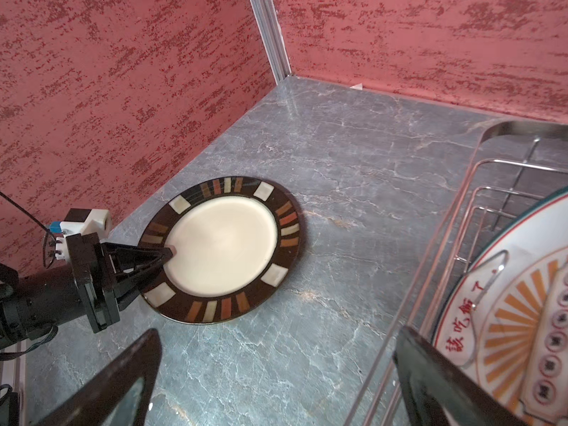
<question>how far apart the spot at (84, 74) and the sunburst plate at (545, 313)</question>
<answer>61.4 cm</answer>
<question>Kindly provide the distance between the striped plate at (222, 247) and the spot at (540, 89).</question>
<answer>45.9 cm</answer>
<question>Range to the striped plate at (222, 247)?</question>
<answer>33.6 cm</answer>
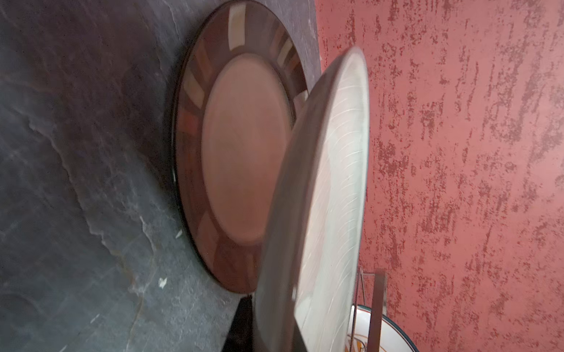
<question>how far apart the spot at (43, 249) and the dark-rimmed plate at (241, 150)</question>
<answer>13.6 cm</answer>
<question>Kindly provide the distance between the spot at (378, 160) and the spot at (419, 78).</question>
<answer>15.3 cm</answer>
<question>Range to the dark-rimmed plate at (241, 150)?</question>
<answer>20.4 cm</answer>
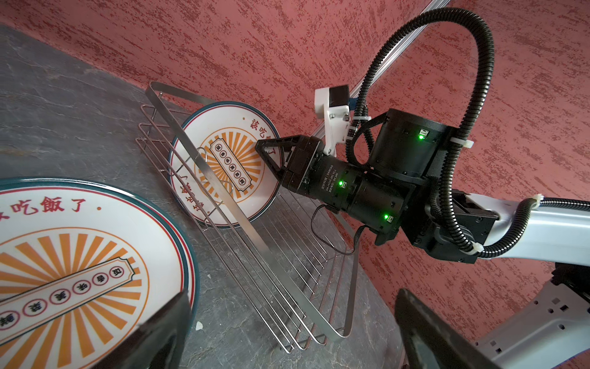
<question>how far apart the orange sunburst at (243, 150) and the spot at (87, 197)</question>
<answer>18.5 cm</answer>
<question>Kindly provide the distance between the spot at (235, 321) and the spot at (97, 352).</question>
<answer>14.7 cm</answer>
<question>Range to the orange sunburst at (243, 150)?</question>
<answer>32.5 cm</answer>
